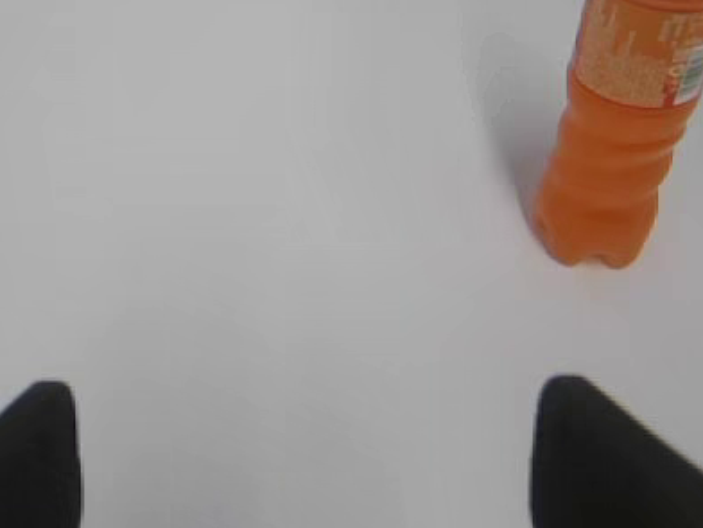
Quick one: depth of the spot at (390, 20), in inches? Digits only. 24.8
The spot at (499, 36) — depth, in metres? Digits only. 0.618
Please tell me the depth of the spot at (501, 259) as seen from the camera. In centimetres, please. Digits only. 48.1
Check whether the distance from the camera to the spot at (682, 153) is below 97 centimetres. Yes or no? yes
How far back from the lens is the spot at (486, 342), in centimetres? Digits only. 44.5
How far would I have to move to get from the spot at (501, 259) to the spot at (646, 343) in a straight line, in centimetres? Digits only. 8.2
